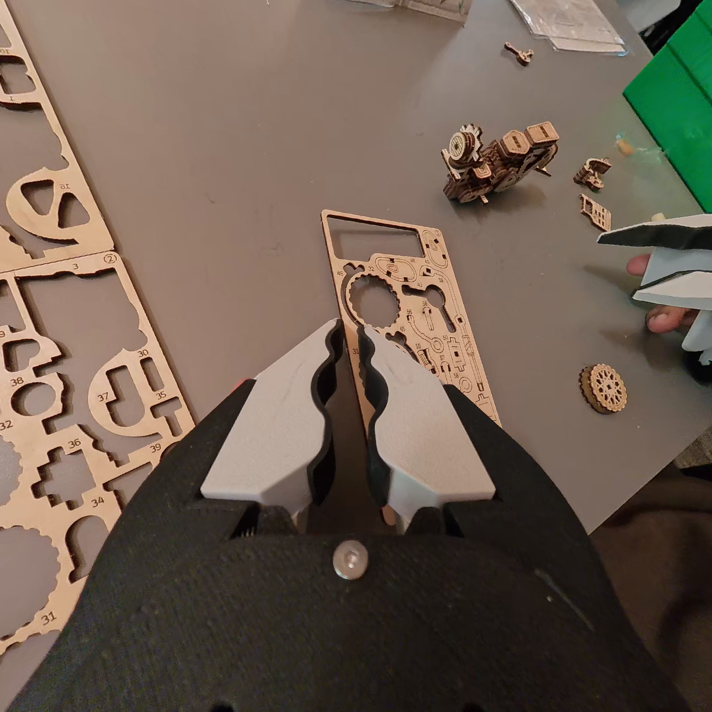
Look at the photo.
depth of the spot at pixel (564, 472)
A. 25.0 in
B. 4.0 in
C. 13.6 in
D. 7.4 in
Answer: D.
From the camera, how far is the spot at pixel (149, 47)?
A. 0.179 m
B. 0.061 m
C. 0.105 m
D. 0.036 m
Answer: A.
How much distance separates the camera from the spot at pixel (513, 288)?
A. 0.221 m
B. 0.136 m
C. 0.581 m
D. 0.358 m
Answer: A.
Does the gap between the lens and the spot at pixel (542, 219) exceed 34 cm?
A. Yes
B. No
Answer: B.
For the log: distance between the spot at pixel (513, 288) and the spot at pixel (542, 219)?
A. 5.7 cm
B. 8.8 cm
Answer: B.
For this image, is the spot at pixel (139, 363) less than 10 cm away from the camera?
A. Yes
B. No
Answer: B.
